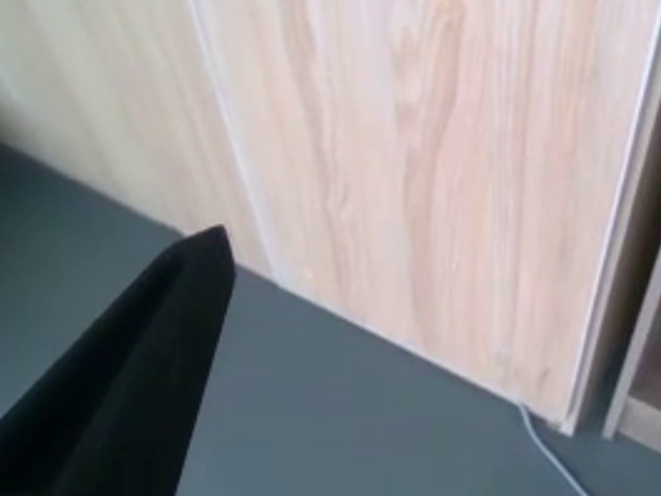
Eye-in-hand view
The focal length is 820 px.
Tell me the distance from the viewpoint to the point at x=557, y=405. I need it in metres. Return JSON.
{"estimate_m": 0.915}

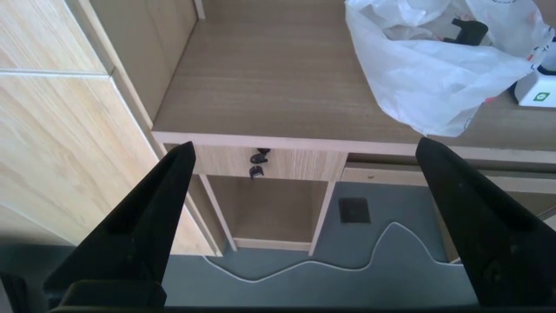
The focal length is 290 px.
Tell me the distance from the viewpoint to the point at x=146, y=213. I need it in metres. Return JSON.
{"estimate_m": 0.089}

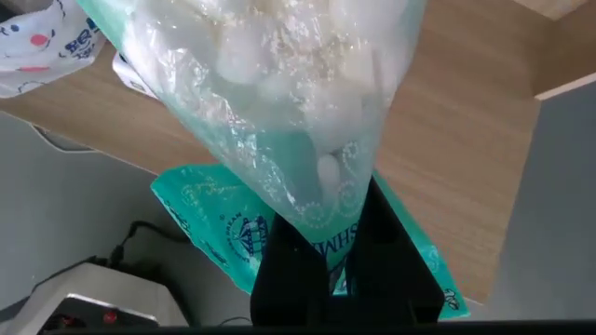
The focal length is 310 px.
Tell me the distance from the viewpoint to the point at x=468, y=246. I need it in metres. Return JSON.
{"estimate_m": 0.453}

